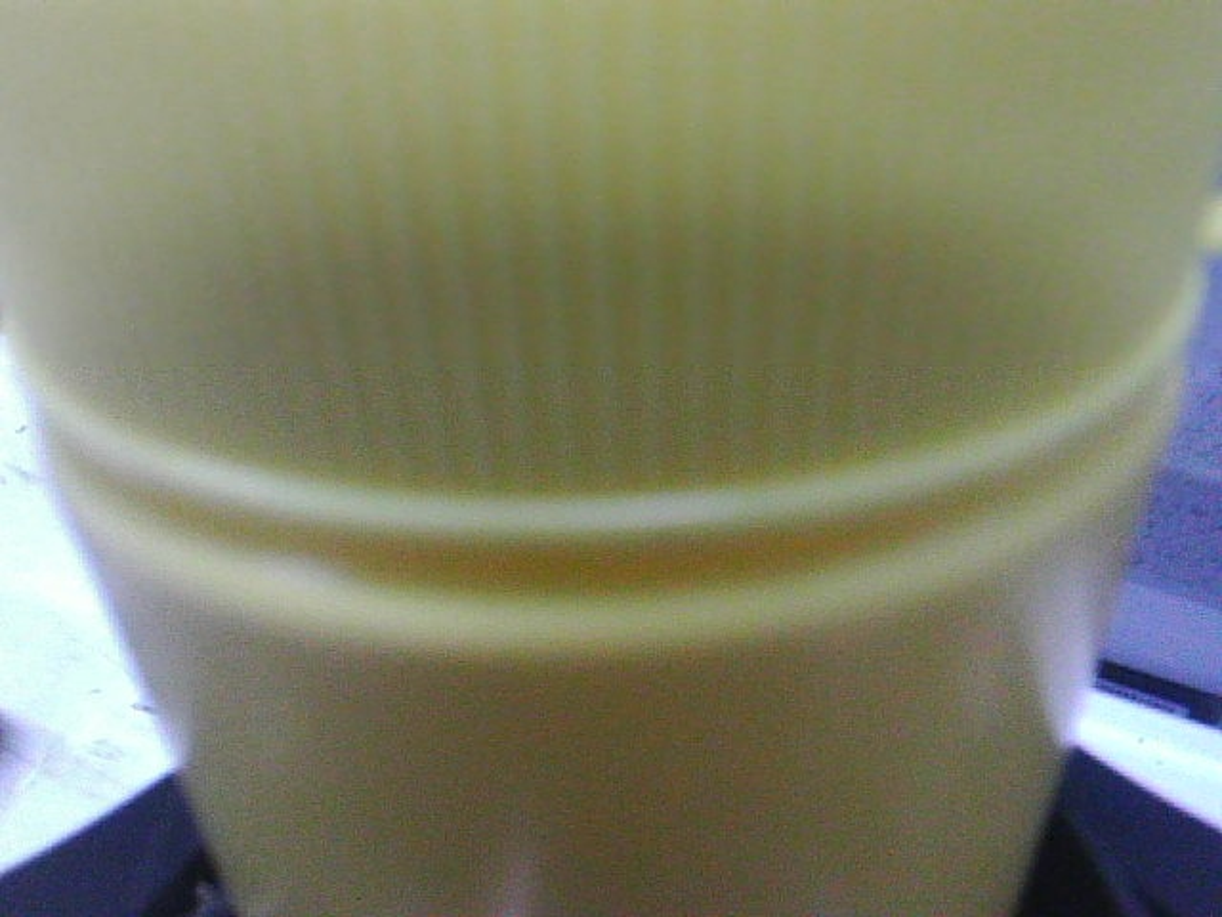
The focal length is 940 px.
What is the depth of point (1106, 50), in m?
0.155
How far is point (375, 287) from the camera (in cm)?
16.5
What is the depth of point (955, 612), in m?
0.158
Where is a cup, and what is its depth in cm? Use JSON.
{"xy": [604, 425], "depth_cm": 16.8}
